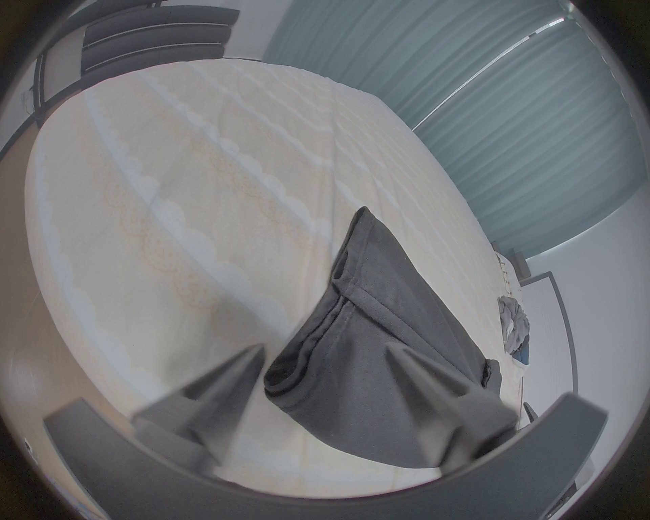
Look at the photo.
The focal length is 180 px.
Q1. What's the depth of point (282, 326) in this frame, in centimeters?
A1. 9.8 centimeters

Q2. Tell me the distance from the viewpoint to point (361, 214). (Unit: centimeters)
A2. 18.0 centimeters

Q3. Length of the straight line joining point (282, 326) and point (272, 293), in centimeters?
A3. 2.1 centimeters

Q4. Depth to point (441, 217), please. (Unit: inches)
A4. 14.8 inches

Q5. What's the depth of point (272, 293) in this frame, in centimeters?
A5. 10.3 centimeters

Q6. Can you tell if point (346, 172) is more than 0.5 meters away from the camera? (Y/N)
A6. N

